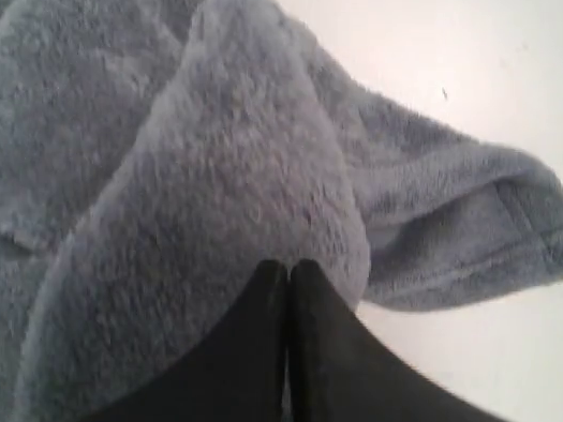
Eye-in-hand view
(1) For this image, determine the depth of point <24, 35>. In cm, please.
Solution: Estimated at 17.1 cm.
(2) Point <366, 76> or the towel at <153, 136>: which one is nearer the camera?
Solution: The towel at <153, 136>, it seems.
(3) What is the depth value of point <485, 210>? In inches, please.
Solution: Its depth is about 9.0 in.
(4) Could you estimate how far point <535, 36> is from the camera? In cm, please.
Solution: 23.0 cm.
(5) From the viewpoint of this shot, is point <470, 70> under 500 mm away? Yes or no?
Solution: Yes
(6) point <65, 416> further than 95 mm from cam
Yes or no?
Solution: Yes
